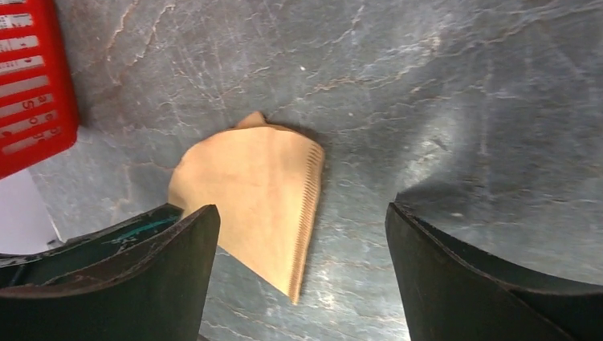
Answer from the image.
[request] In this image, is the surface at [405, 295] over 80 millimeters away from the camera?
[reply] Yes
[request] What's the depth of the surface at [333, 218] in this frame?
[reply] Approx. 173 millimeters
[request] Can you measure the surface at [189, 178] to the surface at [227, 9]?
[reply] Approx. 107 millimeters
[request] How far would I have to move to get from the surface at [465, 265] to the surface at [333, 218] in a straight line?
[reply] Approx. 94 millimeters
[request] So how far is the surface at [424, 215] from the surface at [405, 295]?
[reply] Approx. 35 millimeters
